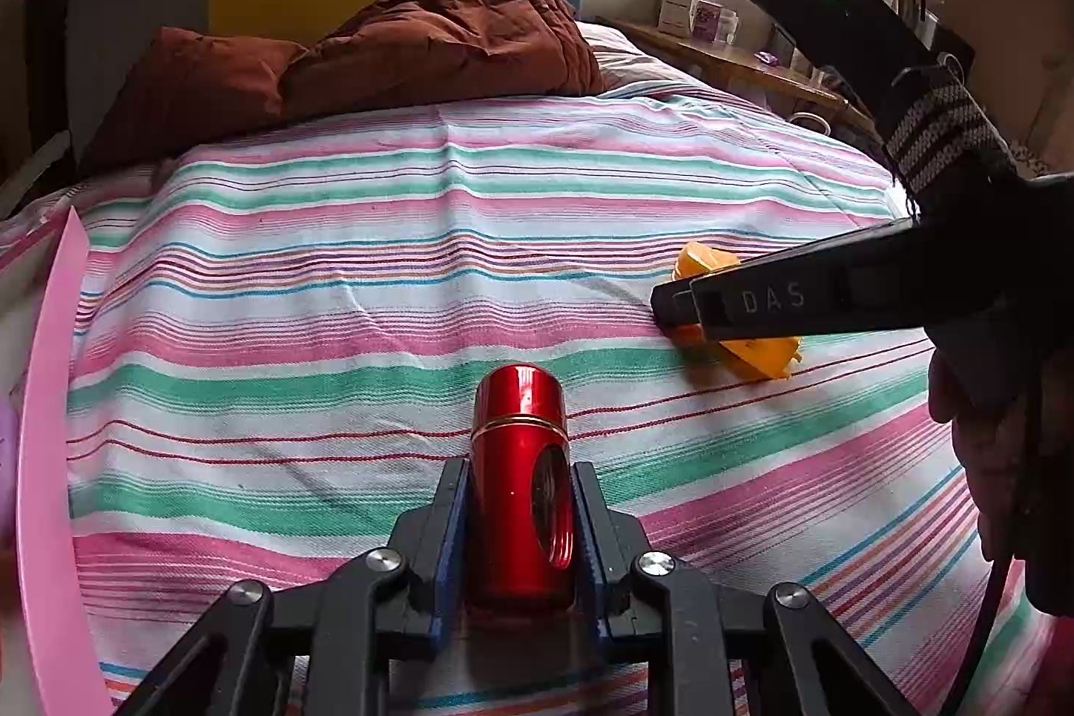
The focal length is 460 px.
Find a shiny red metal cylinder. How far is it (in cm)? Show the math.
Pixel: (520, 476)
Edge pixels: (472, 489), (571, 491)
Size in the image = √((571 - 472)² + (491 - 489)²) = 99 px
True size ≈ 2.4 cm
Depth = focal length · true size / size in the image = 460 · 2.4 / 99 = 11.2 cm
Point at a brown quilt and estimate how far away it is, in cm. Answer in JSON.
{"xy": [431, 38], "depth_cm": 29.8}
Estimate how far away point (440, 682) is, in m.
0.082
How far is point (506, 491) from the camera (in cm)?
10.1
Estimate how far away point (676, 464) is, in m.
0.132
